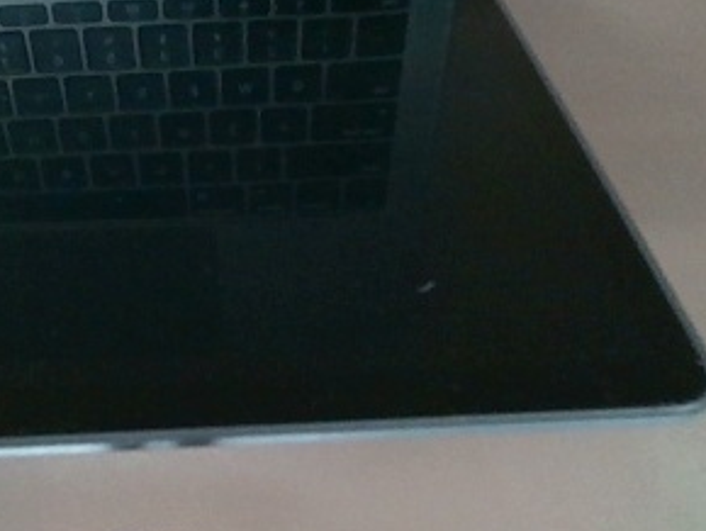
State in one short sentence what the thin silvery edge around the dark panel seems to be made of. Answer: It seems to be made of metal.
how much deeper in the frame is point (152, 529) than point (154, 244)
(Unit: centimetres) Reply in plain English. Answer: 28.4 centimeters behind.
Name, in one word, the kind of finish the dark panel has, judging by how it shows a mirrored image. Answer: Glossy
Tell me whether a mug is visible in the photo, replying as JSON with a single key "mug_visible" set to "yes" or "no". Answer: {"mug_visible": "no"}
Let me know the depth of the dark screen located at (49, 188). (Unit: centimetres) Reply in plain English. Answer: 19.6 centimeters.
